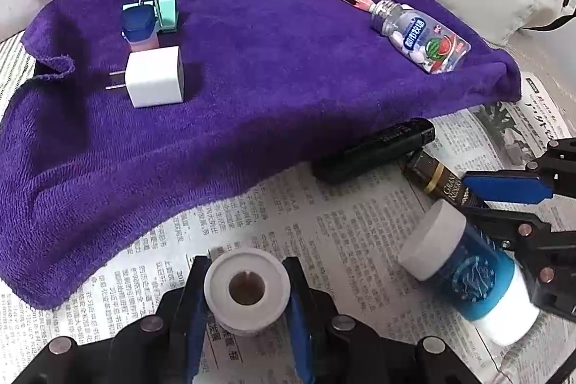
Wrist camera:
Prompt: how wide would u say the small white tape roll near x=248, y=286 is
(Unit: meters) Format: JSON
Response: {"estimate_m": 0.028}

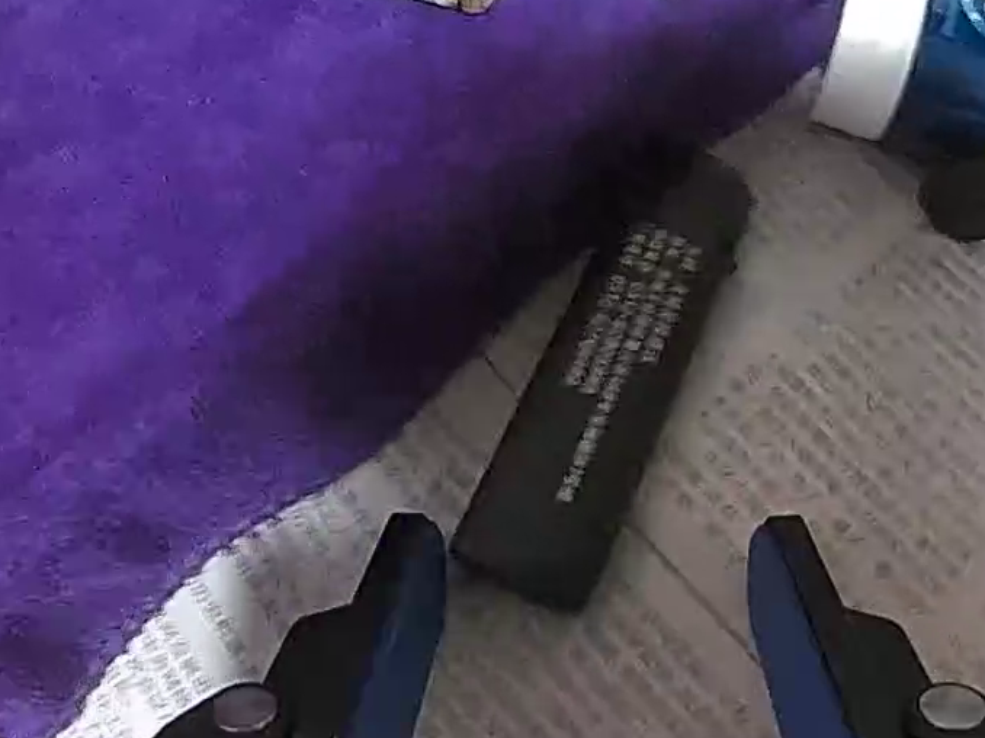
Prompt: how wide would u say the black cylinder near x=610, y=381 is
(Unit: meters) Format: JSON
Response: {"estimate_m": 0.020}

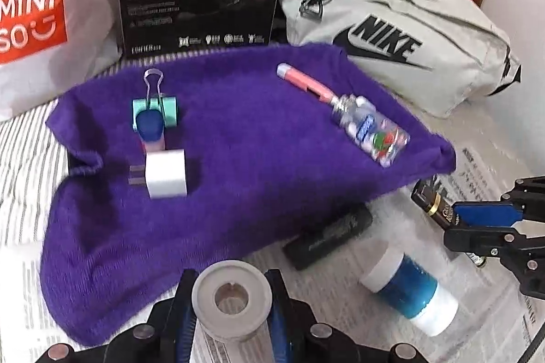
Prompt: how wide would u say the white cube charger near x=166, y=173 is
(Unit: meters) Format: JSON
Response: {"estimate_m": 0.028}

